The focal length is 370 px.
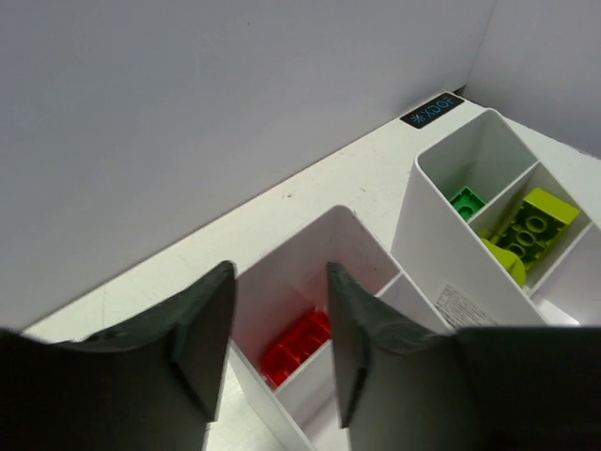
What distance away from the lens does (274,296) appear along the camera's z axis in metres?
0.207

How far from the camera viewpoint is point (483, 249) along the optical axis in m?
0.219

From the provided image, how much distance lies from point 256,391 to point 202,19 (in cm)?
24.0

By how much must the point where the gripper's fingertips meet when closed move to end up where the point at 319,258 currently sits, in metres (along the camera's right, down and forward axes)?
(0.021, 0.001, 0.071)

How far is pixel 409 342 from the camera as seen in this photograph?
0.069 m

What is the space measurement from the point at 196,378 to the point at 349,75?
1.199ft

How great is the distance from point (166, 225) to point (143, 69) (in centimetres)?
14.2

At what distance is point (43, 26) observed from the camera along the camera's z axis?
0.649 ft

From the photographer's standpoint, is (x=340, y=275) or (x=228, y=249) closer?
(x=340, y=275)

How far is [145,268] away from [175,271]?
0.094ft

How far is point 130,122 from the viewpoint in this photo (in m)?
0.261

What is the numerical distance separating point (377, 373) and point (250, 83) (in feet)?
0.962

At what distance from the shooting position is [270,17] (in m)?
0.286

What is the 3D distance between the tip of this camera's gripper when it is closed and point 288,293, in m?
0.070

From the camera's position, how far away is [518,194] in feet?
0.878

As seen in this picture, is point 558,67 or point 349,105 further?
point 558,67

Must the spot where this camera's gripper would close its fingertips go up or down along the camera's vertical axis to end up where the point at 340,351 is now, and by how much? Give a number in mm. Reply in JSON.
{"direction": "down", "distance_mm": 19}

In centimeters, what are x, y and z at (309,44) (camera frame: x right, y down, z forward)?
(1.4, -16.4, 32.7)

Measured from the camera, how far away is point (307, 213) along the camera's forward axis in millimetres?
383

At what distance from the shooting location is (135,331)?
0.254ft

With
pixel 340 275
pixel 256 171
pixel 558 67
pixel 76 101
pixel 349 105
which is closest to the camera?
pixel 340 275

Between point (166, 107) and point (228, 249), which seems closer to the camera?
point (166, 107)

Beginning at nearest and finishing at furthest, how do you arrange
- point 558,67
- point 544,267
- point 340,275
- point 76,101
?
point 340,275, point 76,101, point 544,267, point 558,67

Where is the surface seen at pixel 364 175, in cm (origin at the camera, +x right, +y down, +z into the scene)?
(8.2, -6.1, 42.2)

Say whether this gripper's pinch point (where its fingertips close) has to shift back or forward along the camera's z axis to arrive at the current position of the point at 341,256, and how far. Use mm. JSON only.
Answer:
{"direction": "forward", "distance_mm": 82}

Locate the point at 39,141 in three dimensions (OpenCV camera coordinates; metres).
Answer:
(-0.159, -0.055, 0.229)

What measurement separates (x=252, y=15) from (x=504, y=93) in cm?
43.8
